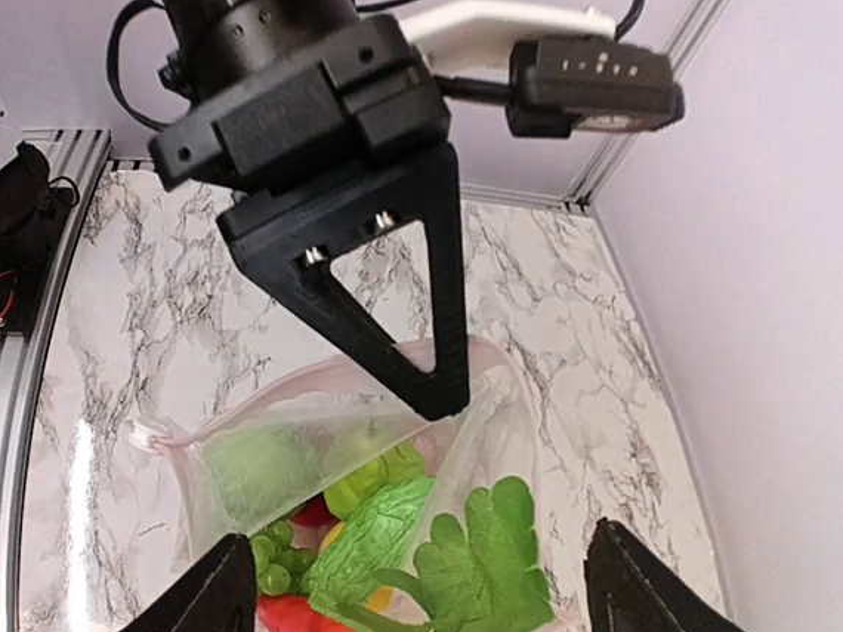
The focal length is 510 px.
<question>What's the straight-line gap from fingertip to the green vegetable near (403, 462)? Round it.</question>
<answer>0.22 m.</answer>
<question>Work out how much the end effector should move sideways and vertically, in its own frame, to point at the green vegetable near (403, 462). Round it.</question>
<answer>Left 0.01 m, down 0.13 m.</answer>
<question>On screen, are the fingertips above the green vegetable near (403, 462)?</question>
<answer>No.</answer>
